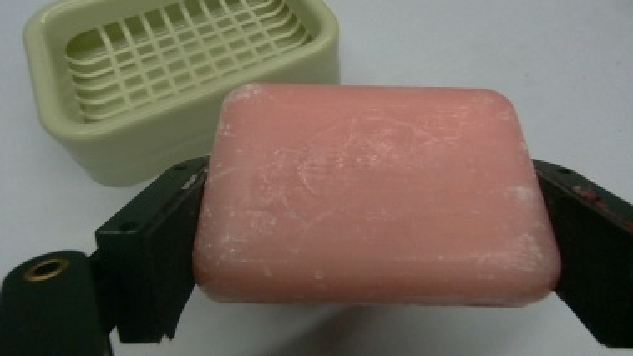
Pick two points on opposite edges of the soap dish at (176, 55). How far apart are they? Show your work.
Actual size ~ 11.8 cm
Opposite edges: (38, 108), (336, 24)
Apparent size = sqrt((336 - 38)**2 + (108 - 24)**2) = 310 px
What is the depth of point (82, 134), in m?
0.12
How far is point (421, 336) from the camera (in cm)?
12.5
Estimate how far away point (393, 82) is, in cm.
18.3
